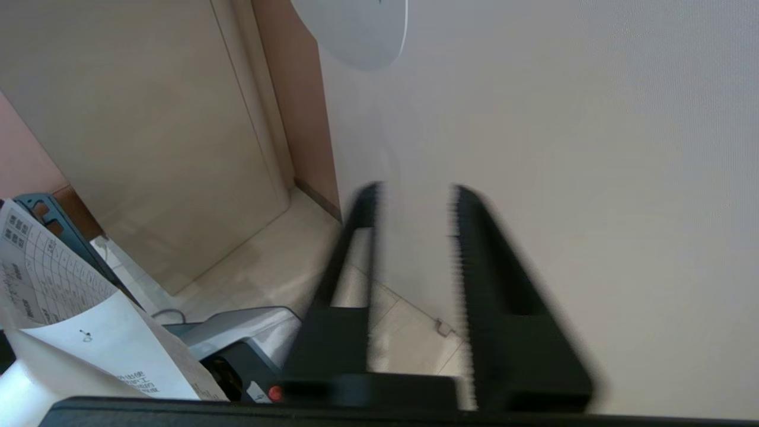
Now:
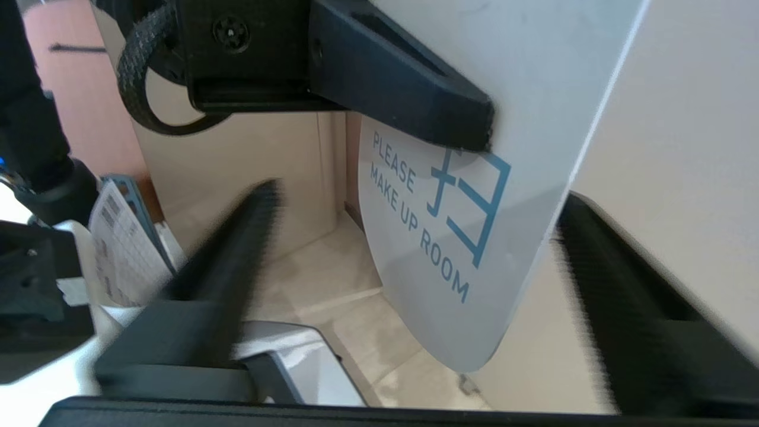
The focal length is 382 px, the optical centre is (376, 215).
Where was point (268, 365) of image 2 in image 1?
[245, 351]
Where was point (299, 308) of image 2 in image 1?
[268, 291]
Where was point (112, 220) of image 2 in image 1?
[22, 241]
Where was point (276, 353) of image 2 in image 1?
[251, 338]
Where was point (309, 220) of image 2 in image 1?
[261, 202]
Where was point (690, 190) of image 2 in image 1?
[600, 101]
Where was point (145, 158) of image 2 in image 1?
[61, 170]
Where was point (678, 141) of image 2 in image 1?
[582, 55]
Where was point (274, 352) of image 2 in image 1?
[249, 338]
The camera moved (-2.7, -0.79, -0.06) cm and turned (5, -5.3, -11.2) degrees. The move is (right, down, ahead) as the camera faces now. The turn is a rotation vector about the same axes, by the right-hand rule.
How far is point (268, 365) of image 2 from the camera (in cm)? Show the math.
Same point in image 1: (245, 351)
Lens distortion: small
Without the rotation = (245, 351) rotated by (-5, 5.3, 11.2) degrees = (253, 360)
Parallax in x = 253 - 268 = -15 px
Pixels from centre = 253 - 376 = -123 px
Depth = (focal length · move right - pixels from centre · move ahead) / parallax = (382 · (-2.7) - (-123) · (-0.06)) / (-15) = (-1031.4 - 7.38) / (-15) = -1038.78 / (-15) = 69.3 cm
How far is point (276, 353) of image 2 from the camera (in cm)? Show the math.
Same point in image 1: (251, 338)
Lens distortion: small
Without the rotation = (251, 338) rotated by (-5, 5.3, 11.2) degrees = (261, 348)
Parallax in x = 261 - 276 = -15 px
Pixels from centre = 261 - 376 = -115 px
Depth = (focal length · move right - pixels from centre · move ahead) / parallax = (382 · (-2.7) - (-115) · (-0.06)) / (-15) = (-1031.4 - 6.9) / (-15) = -1038.3 / (-15) = 69.2 cm
